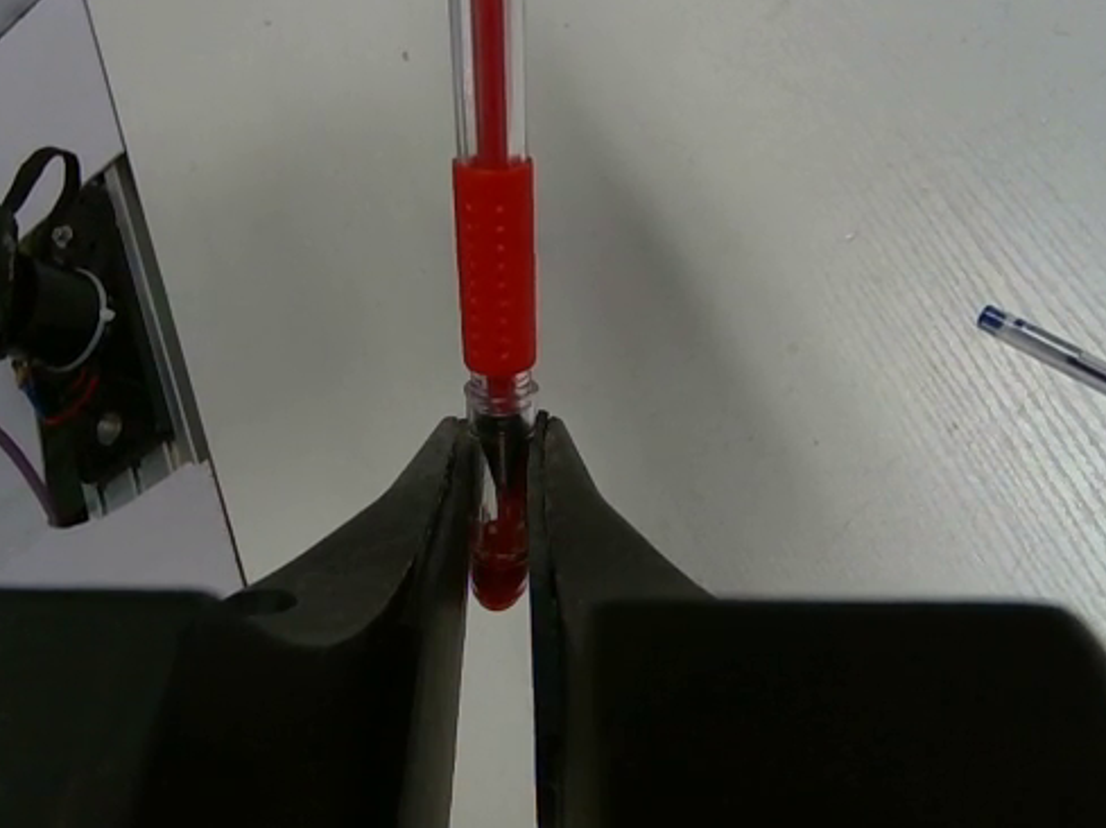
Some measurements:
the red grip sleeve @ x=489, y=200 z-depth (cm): 11.4
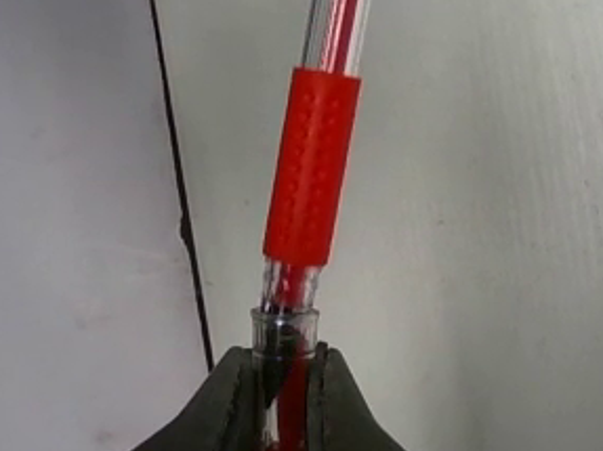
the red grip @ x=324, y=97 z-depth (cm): 12.0
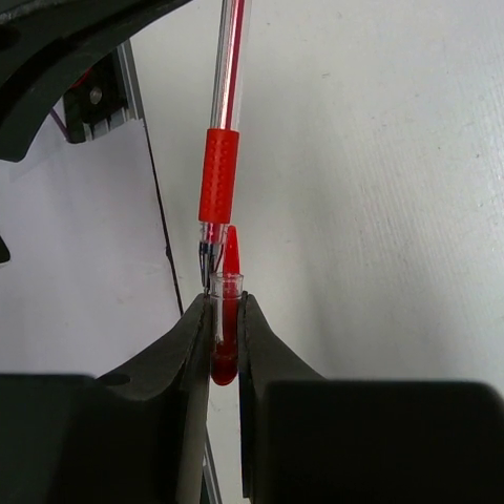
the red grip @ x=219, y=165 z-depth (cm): 12.1
